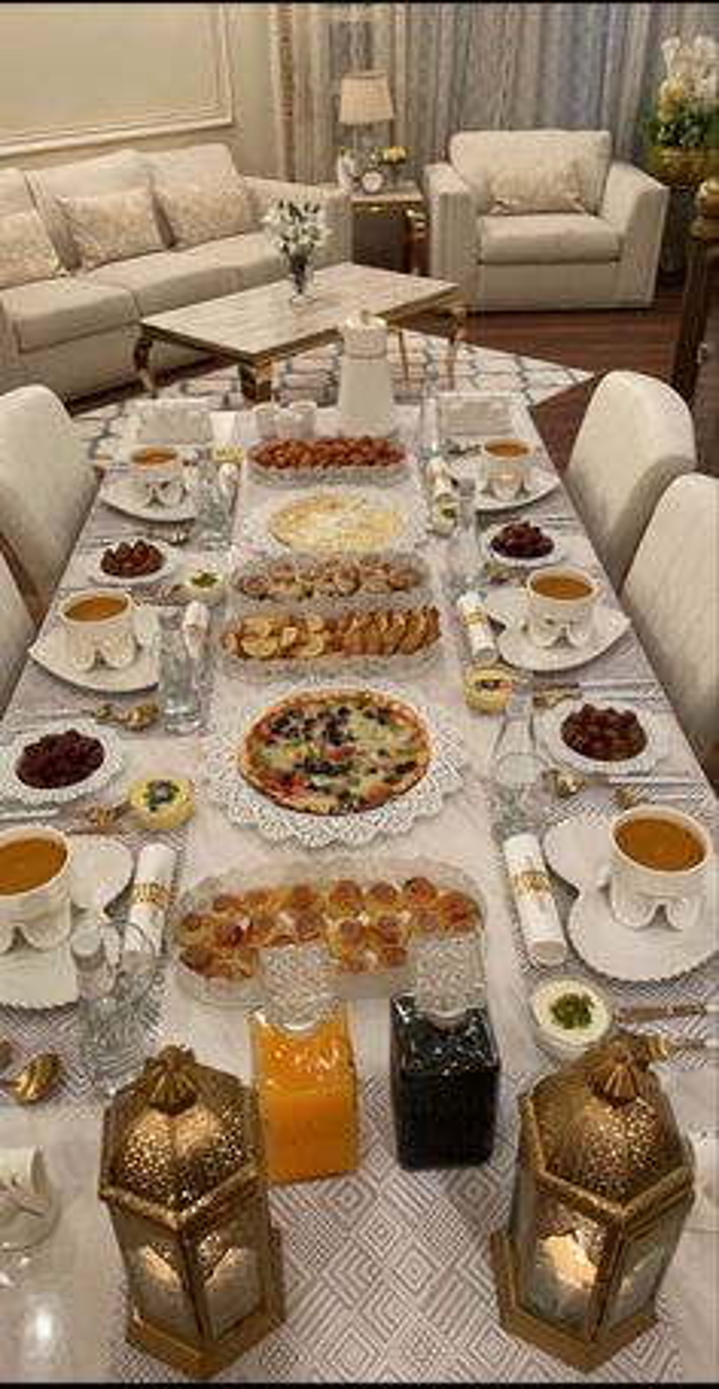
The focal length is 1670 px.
<question>Estimate how far from the lens the tray of pastries at x=318, y=915 is. Measure in feet.</question>
<answer>Around 6.4 feet.</answer>
<question>Estimate how far from the lens the bottle of orange juice is. Measure in feet.</question>
<answer>Around 5.5 feet.</answer>
<question>Estimate how far from the lens the white lace doily at x=348, y=823 is. Measure in feet.</question>
<answer>Around 7.0 feet.</answer>
